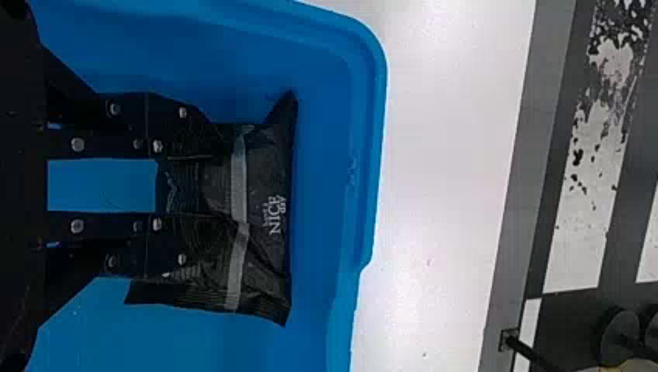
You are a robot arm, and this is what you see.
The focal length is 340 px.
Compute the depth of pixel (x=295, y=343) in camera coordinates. 20.8 cm
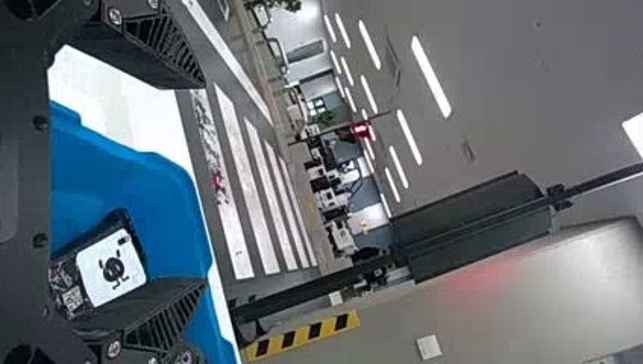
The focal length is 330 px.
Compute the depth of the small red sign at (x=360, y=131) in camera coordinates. 746.9 cm
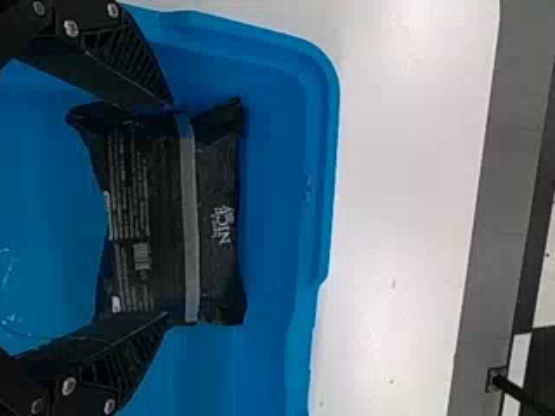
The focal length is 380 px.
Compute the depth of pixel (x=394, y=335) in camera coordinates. 30.6 cm
